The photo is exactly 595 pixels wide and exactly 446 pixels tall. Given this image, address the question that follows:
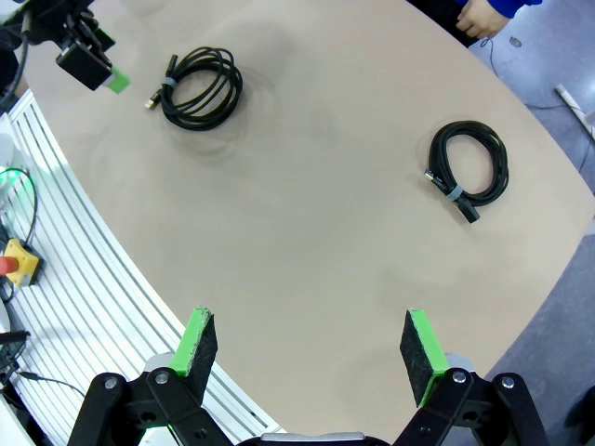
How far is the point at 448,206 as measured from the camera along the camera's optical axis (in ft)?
1.366

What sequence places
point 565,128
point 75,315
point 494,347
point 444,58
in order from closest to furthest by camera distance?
point 494,347 → point 444,58 → point 75,315 → point 565,128

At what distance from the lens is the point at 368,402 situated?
1.277 ft

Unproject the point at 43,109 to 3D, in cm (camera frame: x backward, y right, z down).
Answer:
(-46.1, -47.4, -22.7)

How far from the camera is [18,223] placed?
23.22 inches

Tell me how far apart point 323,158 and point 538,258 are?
13.67 inches

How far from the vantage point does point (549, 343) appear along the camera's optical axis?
1219 mm

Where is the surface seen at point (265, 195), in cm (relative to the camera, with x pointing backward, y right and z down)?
(-42.6, -4.3, -4.6)

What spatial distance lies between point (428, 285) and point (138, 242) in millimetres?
388

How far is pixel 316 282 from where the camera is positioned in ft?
1.347

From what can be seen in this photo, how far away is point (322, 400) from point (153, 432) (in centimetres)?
31.1

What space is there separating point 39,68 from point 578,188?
1032 millimetres

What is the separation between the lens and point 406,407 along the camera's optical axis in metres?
0.386

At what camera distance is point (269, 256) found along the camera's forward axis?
416 millimetres

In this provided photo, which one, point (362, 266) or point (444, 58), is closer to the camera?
point (362, 266)

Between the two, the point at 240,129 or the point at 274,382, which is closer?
the point at 274,382

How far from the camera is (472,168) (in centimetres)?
42.2

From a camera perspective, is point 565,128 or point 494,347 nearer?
point 494,347

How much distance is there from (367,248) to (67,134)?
1.669 ft

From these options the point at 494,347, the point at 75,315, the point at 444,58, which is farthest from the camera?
the point at 75,315

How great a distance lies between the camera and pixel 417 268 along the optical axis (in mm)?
408

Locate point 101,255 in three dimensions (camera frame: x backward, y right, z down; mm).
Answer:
(-571, -381, 45)

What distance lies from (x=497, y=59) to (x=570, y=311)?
135.1cm
